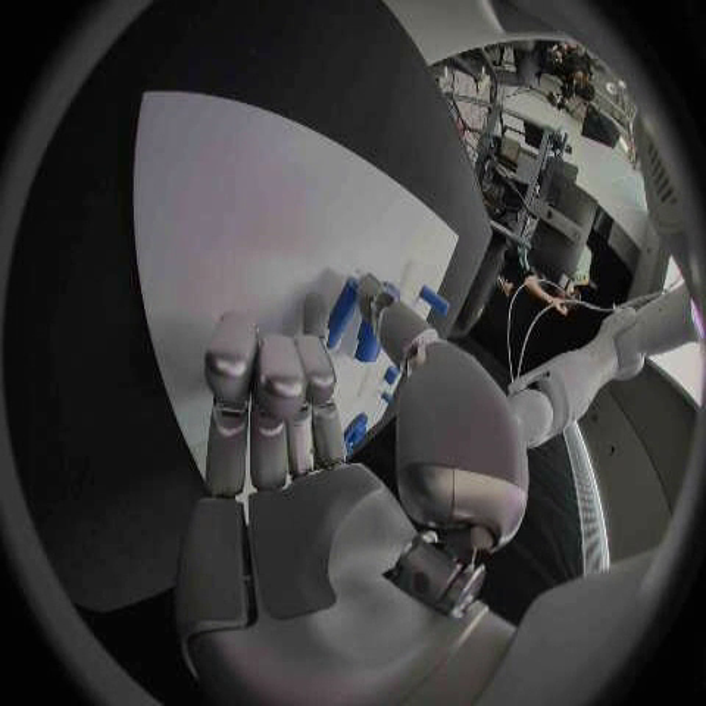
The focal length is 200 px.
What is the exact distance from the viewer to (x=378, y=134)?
100 millimetres

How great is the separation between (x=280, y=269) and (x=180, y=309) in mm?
57

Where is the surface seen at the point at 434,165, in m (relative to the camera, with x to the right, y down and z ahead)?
(0.086, -0.148, 0.151)

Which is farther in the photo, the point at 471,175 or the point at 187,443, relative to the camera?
the point at 471,175

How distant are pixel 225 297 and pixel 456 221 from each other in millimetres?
313

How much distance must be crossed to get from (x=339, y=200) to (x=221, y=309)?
86 mm

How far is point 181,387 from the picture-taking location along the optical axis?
9.2 centimetres

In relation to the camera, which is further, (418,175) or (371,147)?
(418,175)

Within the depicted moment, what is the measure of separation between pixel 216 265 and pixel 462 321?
1558 millimetres

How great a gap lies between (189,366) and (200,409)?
3.1 cm

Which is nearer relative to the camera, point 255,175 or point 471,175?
point 255,175

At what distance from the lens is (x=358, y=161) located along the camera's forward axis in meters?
0.101

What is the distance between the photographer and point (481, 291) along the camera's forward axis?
1203 millimetres

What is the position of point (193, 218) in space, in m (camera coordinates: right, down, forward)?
(-0.066, -0.046, 0.061)

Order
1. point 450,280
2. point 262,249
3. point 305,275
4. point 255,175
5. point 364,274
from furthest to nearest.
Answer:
point 450,280 > point 364,274 > point 305,275 > point 262,249 > point 255,175

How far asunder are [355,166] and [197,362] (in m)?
0.133

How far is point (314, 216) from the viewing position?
10.3 cm

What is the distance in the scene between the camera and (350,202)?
0.114 meters

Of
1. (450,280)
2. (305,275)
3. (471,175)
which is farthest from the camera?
(450,280)

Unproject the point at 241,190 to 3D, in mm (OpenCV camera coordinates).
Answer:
(-48, -59, 70)

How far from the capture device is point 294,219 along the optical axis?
0.317 ft

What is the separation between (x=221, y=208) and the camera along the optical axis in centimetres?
6.8

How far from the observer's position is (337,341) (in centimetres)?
16.4
